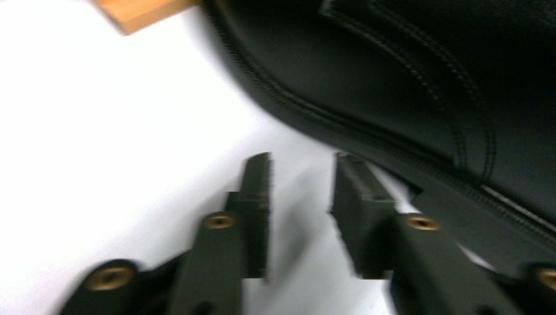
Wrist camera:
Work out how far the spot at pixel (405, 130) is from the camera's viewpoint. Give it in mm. 129
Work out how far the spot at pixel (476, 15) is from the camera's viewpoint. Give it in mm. 89
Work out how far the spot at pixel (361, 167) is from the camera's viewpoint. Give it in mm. 96
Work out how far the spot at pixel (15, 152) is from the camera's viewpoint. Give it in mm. 136
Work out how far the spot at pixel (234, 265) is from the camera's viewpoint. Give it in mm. 56
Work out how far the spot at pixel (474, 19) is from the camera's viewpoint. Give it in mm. 90
